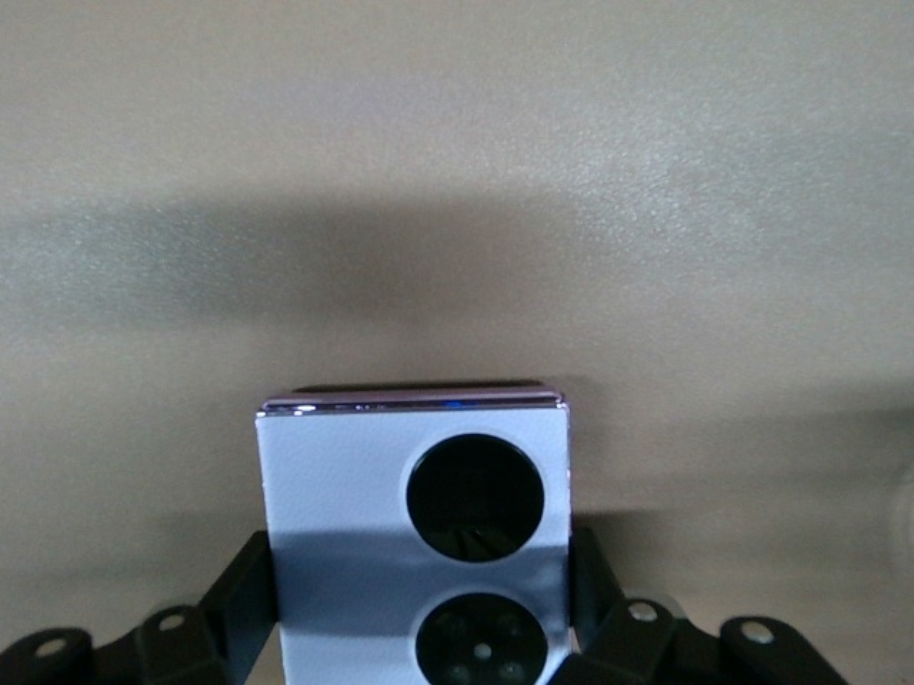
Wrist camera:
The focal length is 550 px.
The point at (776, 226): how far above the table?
0 millimeters
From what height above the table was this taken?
135 millimeters
